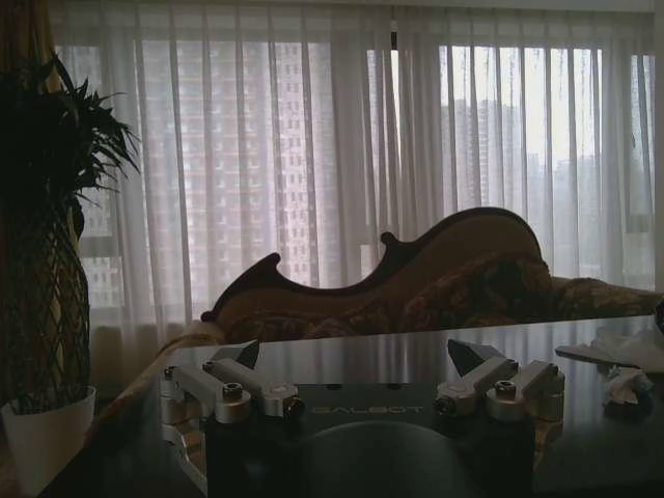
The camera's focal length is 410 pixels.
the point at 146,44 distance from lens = 2.360 m.
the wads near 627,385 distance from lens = 0.435 m.
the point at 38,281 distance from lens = 1.690 m.
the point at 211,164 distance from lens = 2.432 m.
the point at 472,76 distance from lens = 2.655 m.
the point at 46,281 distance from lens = 1.697 m.
